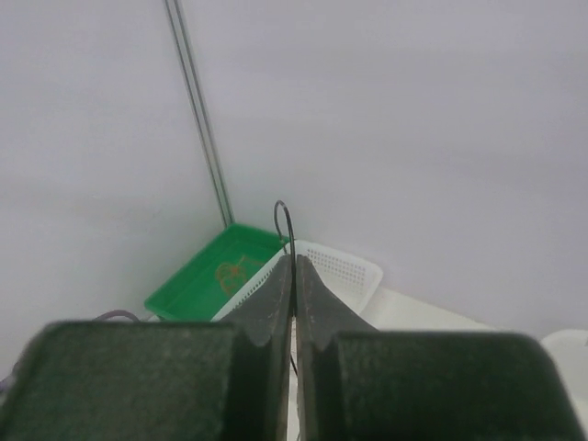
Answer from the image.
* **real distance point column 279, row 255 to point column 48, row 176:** 537 millimetres.
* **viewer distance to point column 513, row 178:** 603 millimetres.
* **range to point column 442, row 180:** 678 millimetres.
